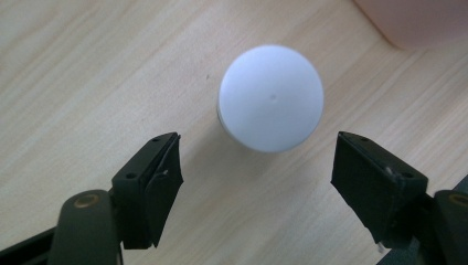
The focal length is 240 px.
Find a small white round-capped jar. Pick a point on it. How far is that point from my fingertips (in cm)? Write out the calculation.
Where the fingertips would meet: at (254, 148), depth ≈ 11.4 cm
Small white round-capped jar: at (270, 104), depth ≈ 8.7 cm
Ahead = object depth - fingertip depth = 8.7 - 11.4 = -2.7 cm
Right of the fingertips ≈ 0.4 cm
Down from the fingertips ≈ -1.8 cm
Straight-line distance = sqrt(ahead^2 + right^2 + down^2) = sqrt((-2.7)^2 + 0.4^2 + (-1.8)^2) = 3.3 cm
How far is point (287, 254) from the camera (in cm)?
15.2
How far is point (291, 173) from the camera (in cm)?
14.9
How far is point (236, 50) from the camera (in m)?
0.141
